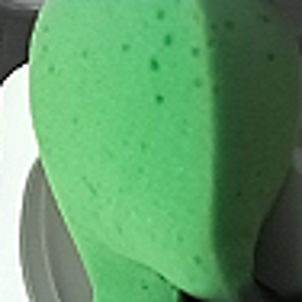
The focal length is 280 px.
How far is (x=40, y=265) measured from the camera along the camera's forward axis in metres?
0.362

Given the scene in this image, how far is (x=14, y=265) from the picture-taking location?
33.9 cm

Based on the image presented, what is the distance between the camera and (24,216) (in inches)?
13.47

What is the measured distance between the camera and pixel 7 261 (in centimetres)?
34.7

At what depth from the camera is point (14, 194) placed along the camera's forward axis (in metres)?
0.338

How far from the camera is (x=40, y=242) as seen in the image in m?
0.369

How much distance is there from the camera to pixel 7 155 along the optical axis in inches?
13.15

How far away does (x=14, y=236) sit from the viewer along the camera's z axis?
0.341 metres

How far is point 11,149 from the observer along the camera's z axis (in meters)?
0.329
